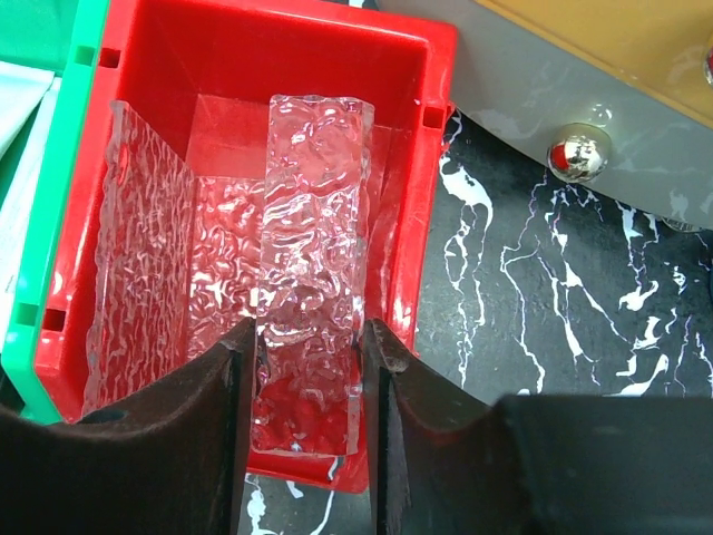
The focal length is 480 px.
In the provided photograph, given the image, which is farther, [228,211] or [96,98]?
[228,211]

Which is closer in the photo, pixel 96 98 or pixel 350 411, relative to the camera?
pixel 350 411

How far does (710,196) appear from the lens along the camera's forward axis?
189mm

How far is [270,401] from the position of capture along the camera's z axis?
0.13 m

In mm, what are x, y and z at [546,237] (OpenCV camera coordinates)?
(96, -15, 248)

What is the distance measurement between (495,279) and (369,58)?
0.12 m

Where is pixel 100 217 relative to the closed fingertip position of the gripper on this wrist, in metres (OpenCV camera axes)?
(-0.070, -0.036, 0.007)

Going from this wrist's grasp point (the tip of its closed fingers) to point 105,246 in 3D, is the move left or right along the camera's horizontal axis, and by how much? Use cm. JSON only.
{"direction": "left", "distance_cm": 7.1}

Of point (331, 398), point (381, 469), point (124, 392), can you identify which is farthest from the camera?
point (124, 392)

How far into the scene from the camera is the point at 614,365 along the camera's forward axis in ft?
0.80

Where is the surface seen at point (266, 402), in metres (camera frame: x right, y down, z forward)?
(-0.025, 0.038, 0.133)

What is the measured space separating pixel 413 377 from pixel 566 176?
13.5cm

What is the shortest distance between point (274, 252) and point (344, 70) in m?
0.09

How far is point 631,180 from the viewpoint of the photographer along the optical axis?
0.668ft

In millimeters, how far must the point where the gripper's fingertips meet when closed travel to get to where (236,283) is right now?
89

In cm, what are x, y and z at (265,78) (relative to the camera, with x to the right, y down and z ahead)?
(-4.0, -8.2, 20.7)

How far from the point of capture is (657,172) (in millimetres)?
189

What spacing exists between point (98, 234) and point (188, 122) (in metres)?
0.09

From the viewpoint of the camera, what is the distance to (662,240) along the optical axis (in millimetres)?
253

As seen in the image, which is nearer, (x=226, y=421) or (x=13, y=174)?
(x=226, y=421)

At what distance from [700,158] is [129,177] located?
0.20m

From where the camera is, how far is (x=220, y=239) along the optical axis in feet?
0.74

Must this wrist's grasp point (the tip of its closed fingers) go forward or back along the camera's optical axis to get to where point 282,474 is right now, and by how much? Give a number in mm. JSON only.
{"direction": "forward", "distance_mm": 46}

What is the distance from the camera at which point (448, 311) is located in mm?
241

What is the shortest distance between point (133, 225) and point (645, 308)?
243 millimetres

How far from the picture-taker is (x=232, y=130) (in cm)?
23.6

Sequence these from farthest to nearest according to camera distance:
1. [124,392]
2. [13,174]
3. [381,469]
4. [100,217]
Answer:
[13,174] > [124,392] > [100,217] > [381,469]
